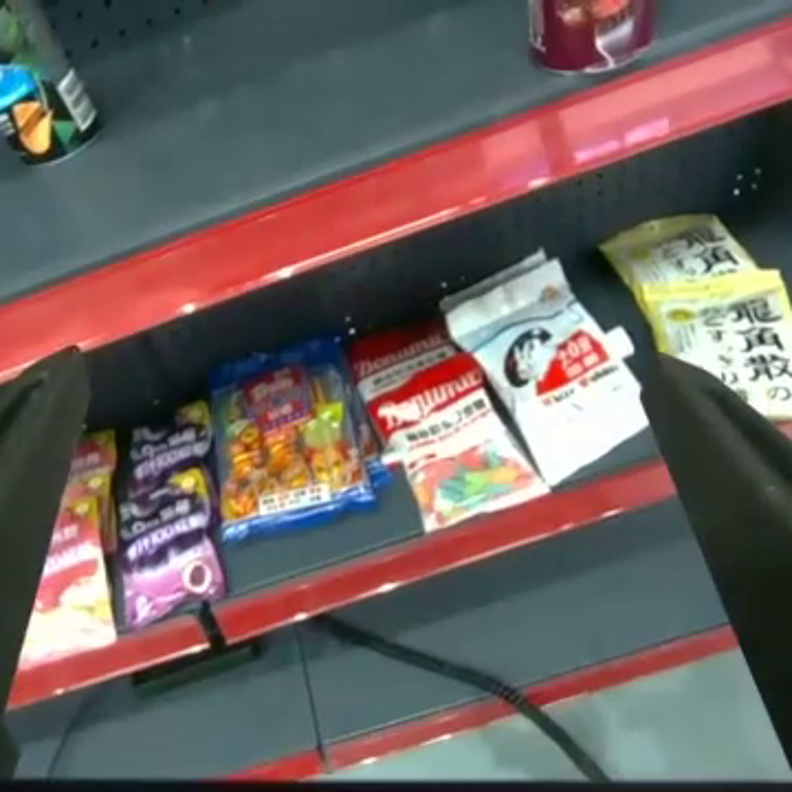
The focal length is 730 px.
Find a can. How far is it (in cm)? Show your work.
Location: (592, 34)
Edges: (531, 36), (652, 36)
Size in the image = 652 − 531 = 121 px
Physical size ≈ 6.1 cm
Distance = focal length × physical size / size in the image = 730 × 6.1 / 121 = 36.8 cm
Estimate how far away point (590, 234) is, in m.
0.852
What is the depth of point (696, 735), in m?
0.967
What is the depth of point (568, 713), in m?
1.020
